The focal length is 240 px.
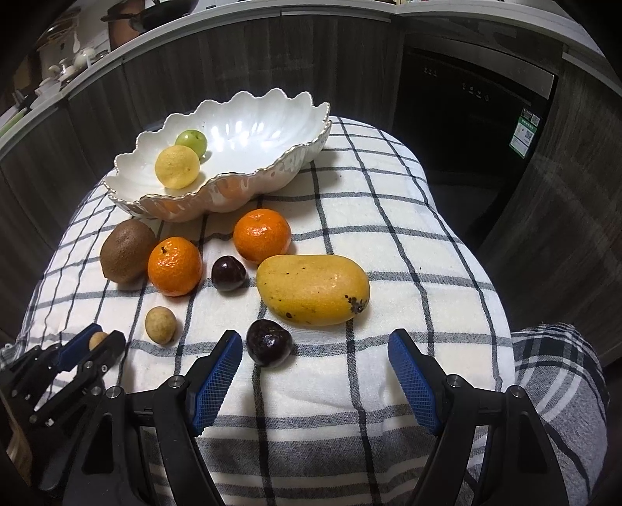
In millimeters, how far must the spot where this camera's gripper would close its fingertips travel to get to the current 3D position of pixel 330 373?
33

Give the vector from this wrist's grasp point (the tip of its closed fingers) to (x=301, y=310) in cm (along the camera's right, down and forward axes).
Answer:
(-0.9, -1.2, 1.0)

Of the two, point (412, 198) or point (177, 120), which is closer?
point (412, 198)

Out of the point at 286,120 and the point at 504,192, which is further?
the point at 504,192

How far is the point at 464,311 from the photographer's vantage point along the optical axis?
0.16m

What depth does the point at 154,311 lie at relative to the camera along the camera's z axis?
142mm

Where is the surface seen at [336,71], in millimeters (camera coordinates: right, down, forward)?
(75, -669, 610)

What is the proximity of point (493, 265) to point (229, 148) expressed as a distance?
1.718ft

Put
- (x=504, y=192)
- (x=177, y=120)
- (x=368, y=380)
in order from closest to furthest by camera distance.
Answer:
(x=368, y=380)
(x=177, y=120)
(x=504, y=192)

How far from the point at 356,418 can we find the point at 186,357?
0.12 metres

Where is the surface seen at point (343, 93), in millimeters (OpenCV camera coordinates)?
(100, -619, 685)

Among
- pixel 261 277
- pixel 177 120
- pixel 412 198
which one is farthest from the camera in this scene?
pixel 177 120

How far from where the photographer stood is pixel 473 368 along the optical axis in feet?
0.44

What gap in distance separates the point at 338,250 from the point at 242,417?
14.6cm

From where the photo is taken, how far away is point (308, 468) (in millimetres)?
104

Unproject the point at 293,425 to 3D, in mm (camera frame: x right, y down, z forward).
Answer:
(-13, 94, 122)

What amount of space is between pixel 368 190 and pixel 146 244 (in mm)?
228

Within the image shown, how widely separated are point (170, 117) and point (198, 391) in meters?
0.40

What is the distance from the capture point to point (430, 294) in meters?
0.17

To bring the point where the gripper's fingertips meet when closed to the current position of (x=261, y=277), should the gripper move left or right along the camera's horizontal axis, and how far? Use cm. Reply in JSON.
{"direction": "left", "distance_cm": 3.7}

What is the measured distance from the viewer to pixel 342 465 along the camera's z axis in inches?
4.13

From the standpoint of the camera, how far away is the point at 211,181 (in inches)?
6.01

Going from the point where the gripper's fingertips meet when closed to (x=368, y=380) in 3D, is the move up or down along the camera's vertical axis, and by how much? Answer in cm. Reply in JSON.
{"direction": "down", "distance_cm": 3.4}

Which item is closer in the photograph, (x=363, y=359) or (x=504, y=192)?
(x=363, y=359)

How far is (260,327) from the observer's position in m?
0.14

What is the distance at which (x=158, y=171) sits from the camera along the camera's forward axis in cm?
21.7

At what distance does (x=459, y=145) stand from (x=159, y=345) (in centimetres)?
88.2
